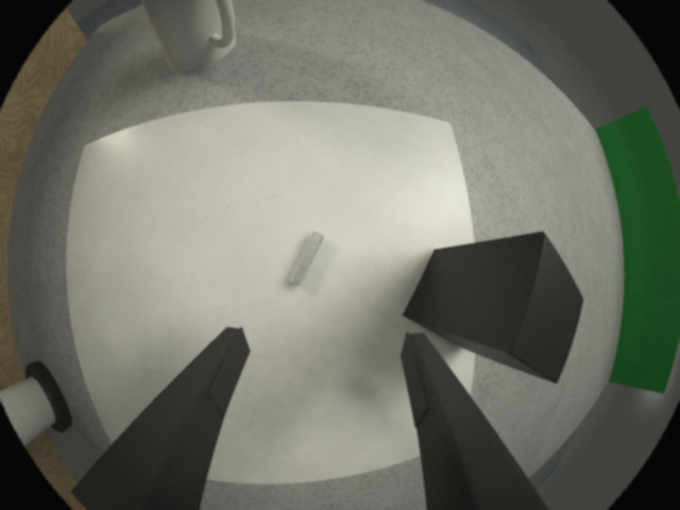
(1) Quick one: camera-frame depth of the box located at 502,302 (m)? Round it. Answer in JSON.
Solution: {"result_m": 0.08}
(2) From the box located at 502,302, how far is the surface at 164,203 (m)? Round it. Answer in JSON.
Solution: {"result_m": 0.21}
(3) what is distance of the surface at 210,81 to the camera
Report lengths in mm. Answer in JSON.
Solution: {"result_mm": 137}
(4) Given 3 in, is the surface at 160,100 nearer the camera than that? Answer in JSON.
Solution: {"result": false}
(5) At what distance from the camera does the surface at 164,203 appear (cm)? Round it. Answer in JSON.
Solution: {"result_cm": 13}
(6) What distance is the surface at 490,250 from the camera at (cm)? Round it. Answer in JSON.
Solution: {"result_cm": 10}
